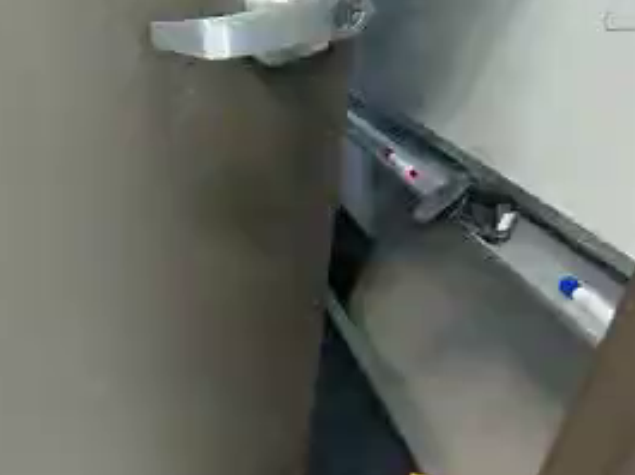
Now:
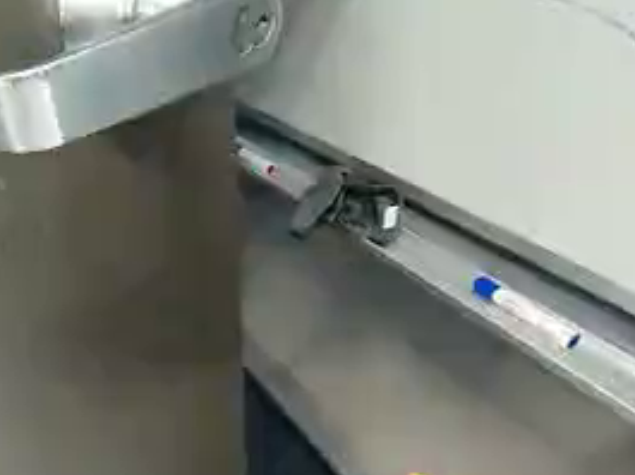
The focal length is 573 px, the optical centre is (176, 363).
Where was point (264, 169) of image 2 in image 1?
[407, 171]
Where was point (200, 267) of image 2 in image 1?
[306, 186]
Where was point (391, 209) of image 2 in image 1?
[508, 215]
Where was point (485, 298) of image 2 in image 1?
[566, 295]
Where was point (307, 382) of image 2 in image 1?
[412, 384]
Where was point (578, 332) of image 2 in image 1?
out of view
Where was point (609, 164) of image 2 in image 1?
out of view
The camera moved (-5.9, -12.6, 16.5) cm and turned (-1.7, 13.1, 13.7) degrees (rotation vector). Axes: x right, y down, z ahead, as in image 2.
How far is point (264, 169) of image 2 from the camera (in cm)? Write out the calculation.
Match in image 1: (407, 171)
Lens distortion: small
With the camera's turn undone = (407, 171) rotated by (1.7, -13.1, -13.7) degrees = (218, 131)
Shift in x = 218 - 264 = -46 px
Pixels from centre = 218 - 176 = 42 px
Depth = (focal length * move right - pixels from centre * move ahead) / shift = (573 * (-5.9) - 42 * 16.5) / (-46) = (-3380.7 - 693) / (-46) = -4073.7 / (-46) = 88.6 cm
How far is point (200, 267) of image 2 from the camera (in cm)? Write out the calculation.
Match in image 1: (306, 186)
Lens distortion: small
With the camera's turn undone = (306, 186) rotated by (1.7, -13.1, -13.7) degrees = (128, 160)
Shift in y = 160 - 267 = -107 px
Pixels from centre = 160 - 363 = -203 px
Depth = (focal length * move down - pixels from centre * move ahead) / shift = (573 * (-12.6) - (-203) * 16.5) / (-107) = (-7219.8 - (-3349.5)) / (-107) = -3870.3 / (-107) = 36.2 cm
